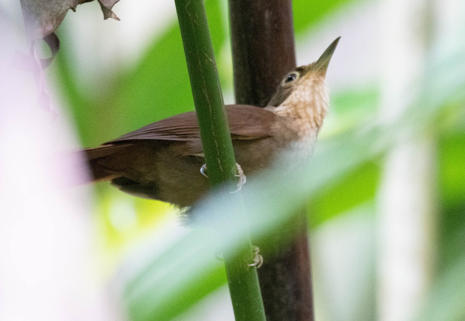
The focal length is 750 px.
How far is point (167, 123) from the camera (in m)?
0.363
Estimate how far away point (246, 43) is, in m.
0.335
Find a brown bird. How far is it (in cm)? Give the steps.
Pixel: (251, 137)
Opposite edges: (93, 180), (328, 98)
Size in pixels = √((328 - 93)² + (180 - 98)²) = 249 px
True size ≈ 12.5 cm
Depth = focal length · true size / size in pixels = 750 · 12.5 / 249 = 37.7 cm
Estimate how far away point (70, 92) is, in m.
0.325
